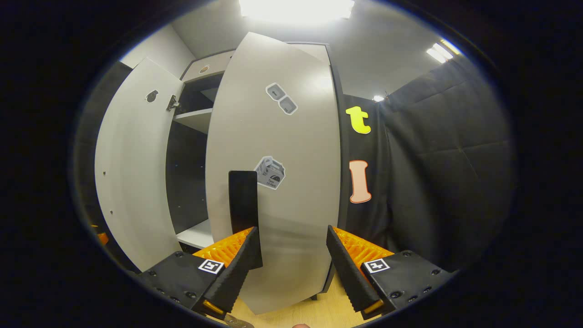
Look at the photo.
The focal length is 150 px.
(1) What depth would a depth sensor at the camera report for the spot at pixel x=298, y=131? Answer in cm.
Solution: 30.0
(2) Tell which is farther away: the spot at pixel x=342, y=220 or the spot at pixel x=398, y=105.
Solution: spot at pixel x=398, y=105
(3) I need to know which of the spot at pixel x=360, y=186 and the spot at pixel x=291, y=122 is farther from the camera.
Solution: spot at pixel x=360, y=186
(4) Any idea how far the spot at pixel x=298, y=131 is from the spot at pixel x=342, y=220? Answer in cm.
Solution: 25.4
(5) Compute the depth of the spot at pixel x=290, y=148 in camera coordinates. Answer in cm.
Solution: 29.7
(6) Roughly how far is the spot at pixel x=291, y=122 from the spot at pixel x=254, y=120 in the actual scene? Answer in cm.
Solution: 8.0
